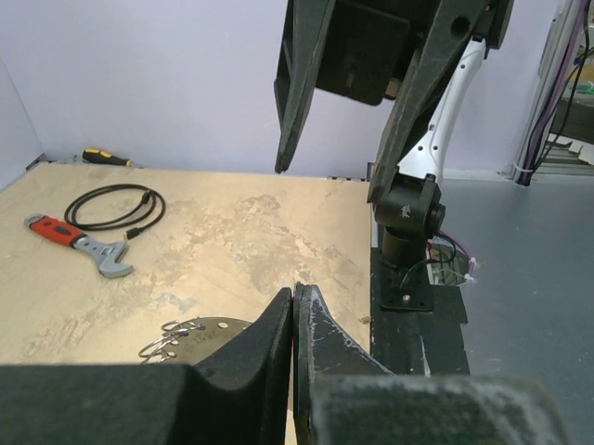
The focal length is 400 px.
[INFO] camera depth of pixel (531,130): 700 millimetres.
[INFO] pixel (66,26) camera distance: 759 millimetres.
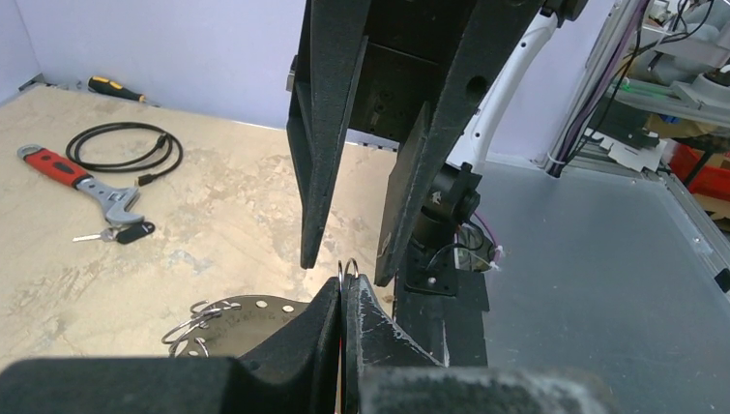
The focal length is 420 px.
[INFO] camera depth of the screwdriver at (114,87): 820 millimetres.
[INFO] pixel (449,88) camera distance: 142 millimetres.
